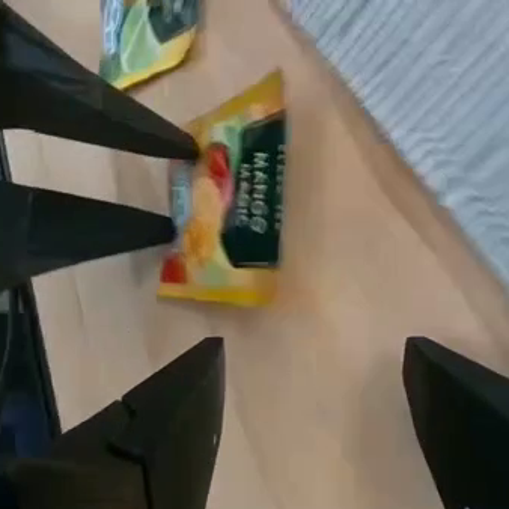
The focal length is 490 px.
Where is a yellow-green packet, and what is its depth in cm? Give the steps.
Location: (223, 261)
Edges: (217, 299), (236, 98)
Size in the image = √((236 − 217)² + (299 − 98)²) = 202 px
Physical size ≈ 6.8 cm
Distance from the camera = focal length × physical size ÷ size in the image = 490 × 6.8 ÷ 202 = 16.5 cm
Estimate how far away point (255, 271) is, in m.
0.154
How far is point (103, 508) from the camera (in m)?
0.047
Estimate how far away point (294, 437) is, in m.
0.146
